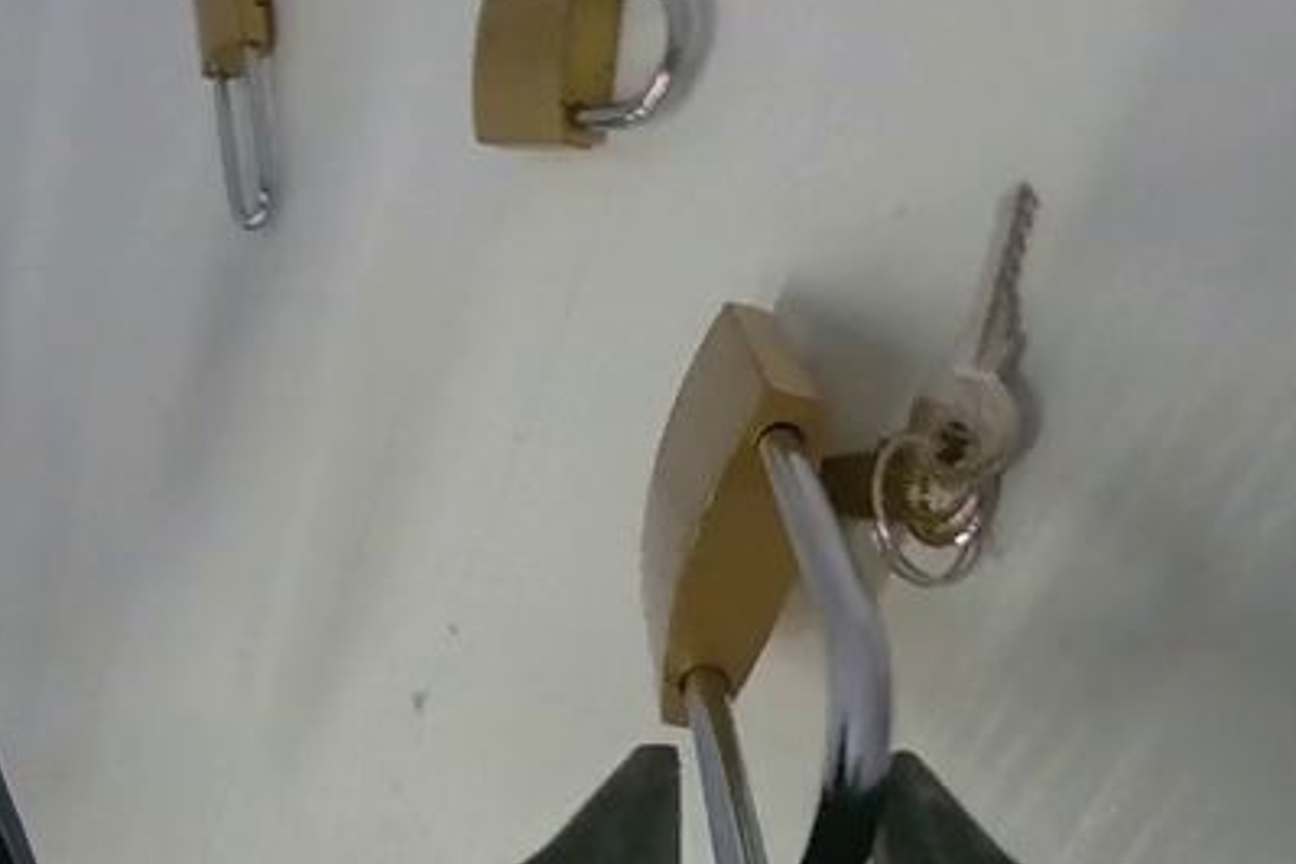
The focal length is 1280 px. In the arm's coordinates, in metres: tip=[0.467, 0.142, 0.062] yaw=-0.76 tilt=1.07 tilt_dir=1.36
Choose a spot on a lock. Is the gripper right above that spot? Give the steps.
Lock: at (553, 4)
Where the gripper would land: (1038, 734)
Error right in the picture: about -0.101 m
Error up in the picture: about 0.135 m
Picture right, in the arm's axes = (cos(yaw), sin(yaw)) = (cos(-0.76), sin(-0.76)) = (0.725, -0.689)
Picture up, in the arm's axes = (-sin(yaw), cos(yaw)) = (0.689, 0.725)
Move = error right * picture right + error up * picture up = -0.101 * (0.725, -0.689) + 0.135 * (0.689, 0.725) = (0.020, 0.167) m
Goal = tip + move = (0.467, 0.142) + (0.020, 0.167) = (0.487, 0.309) m
Length of the move = sqrt(0.020^2 + 0.167^2) = 0.168 m
Lined up (within 0.02 m)? 0.168 >= 0.02, so no
